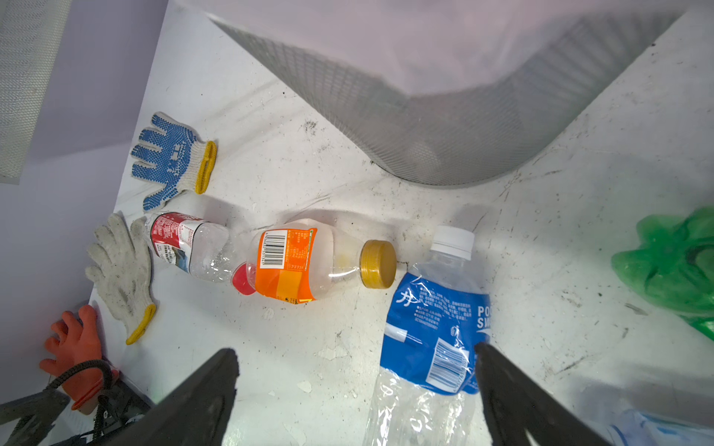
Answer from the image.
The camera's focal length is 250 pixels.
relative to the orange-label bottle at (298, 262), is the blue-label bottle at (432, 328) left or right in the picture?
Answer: Right
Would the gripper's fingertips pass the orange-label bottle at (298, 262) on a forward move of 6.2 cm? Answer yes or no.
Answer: No
